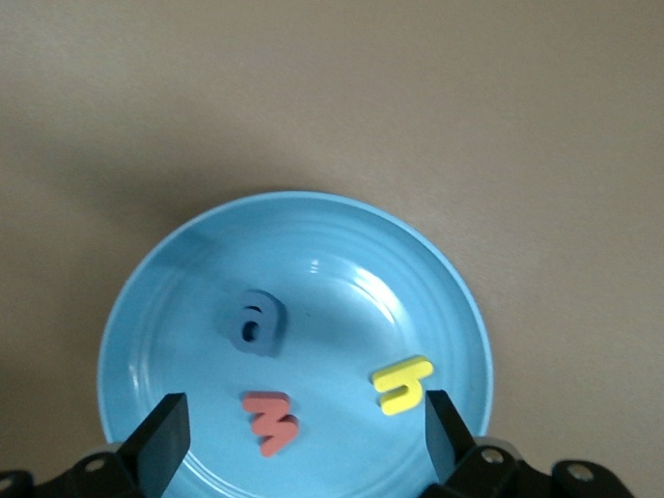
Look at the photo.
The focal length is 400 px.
| axial distance tip to the blue letter at (252, 322) | 50 mm |
| the blue letter at (252, 322) offset left or right of the gripper | 32 mm to the left |
| the blue letter at (252, 322) vertical displacement from gripper boresight, wrist camera | 17 mm up |
